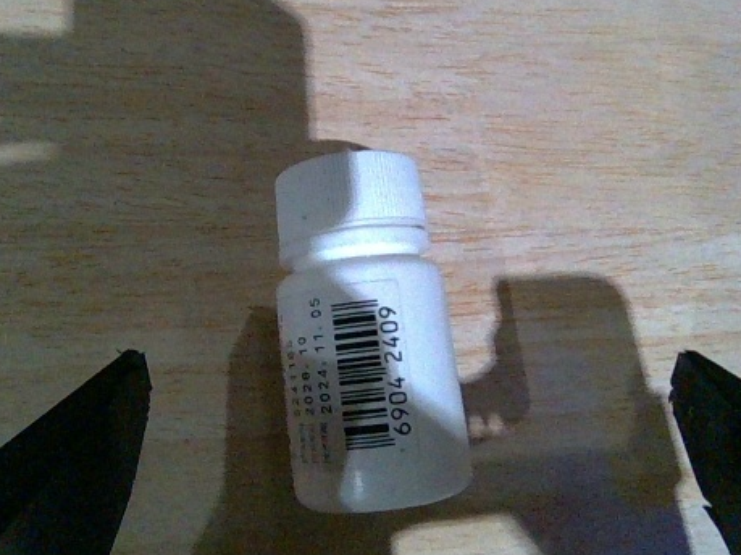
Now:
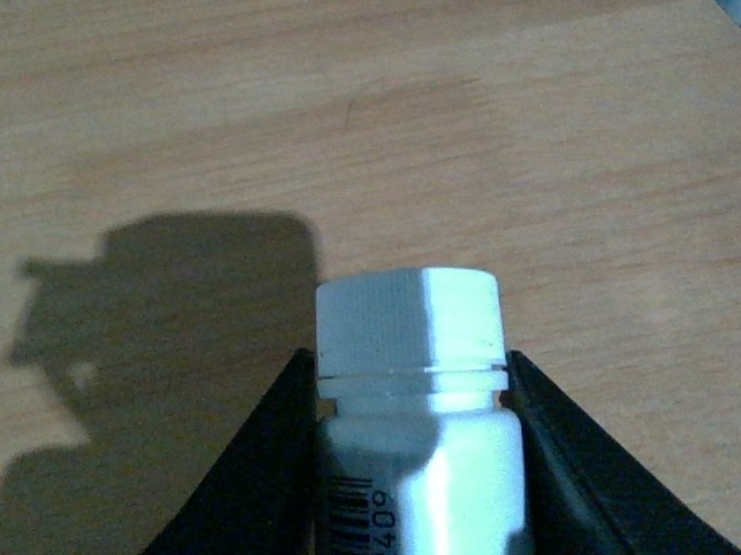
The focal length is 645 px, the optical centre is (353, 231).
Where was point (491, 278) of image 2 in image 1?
moved
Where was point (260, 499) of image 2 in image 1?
on the gripper
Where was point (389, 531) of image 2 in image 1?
moved
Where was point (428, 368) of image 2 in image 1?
moved
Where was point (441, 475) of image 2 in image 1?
moved
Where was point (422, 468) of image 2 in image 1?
moved
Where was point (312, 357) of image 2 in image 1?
on the gripper
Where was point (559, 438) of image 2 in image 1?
on the gripper
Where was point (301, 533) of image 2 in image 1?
on the gripper
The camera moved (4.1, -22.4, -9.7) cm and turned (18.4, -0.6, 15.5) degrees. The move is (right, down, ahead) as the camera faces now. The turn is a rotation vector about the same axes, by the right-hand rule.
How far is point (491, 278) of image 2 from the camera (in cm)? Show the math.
Same point in image 1: it moved, so can't triangulate
Depth ≈ 9.1 cm
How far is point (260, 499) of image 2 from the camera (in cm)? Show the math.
Same point in image 1: it moves with the camera, so can't triangulate
Depth ≈ 6.9 cm
